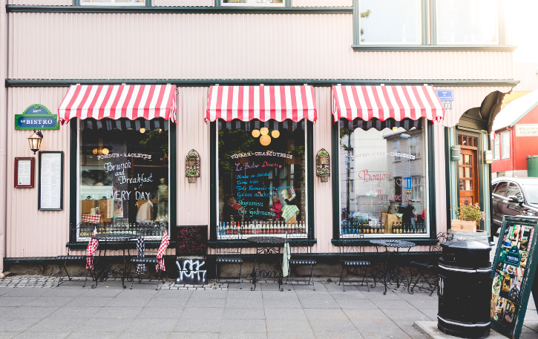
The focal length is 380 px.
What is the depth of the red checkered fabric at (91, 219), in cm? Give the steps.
Endpoints: (81, 218), (100, 218)
Physical size ≈ 39.1 cm
Apparent size = 100 - 81 = 19 px
Distance from the camera = focal length · physical size / apparent size = 380 · 39.1 / 19 = 782.0 cm
